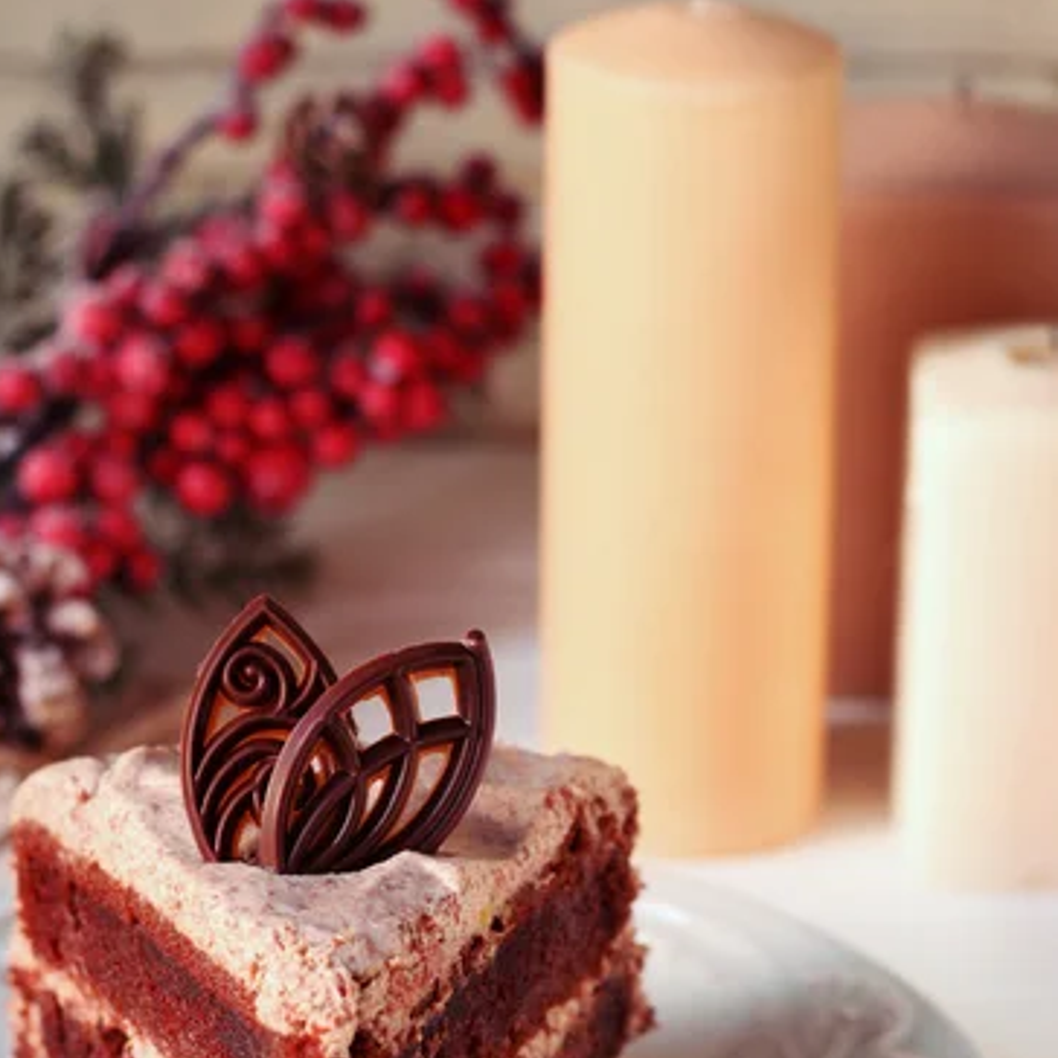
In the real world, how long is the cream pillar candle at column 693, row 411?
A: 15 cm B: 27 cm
A

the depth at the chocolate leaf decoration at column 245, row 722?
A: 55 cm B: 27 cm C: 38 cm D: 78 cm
A

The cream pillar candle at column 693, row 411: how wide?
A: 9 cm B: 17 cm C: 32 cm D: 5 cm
D

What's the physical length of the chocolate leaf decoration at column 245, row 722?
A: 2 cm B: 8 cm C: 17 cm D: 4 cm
D

